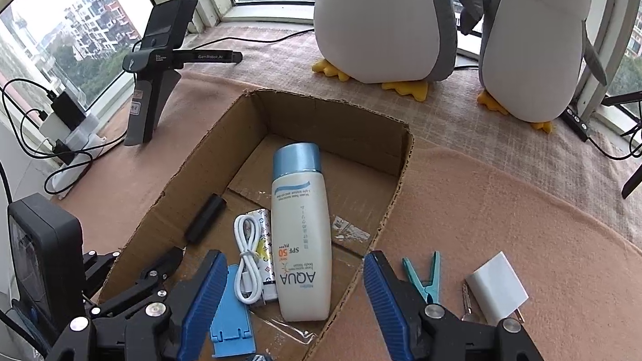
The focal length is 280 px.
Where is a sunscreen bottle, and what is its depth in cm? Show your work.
Location: (302, 240)
Opposite edges: (270, 234), (330, 230)
Size in pixels = √((330 − 270)² + (234 − 230)²) = 60 px
Real size ≈ 4.7 cm
Distance from the camera = focal length × real size / size in pixels = 280 × 4.7 / 60 = 21.9 cm
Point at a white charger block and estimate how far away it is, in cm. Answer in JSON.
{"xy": [499, 288], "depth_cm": 15.4}
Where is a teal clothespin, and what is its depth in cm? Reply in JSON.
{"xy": [435, 277], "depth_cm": 18.3}
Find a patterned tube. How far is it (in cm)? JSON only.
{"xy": [264, 231], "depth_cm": 23.5}
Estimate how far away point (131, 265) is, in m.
0.21
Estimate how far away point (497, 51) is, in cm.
20.5
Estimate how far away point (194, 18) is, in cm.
50.1
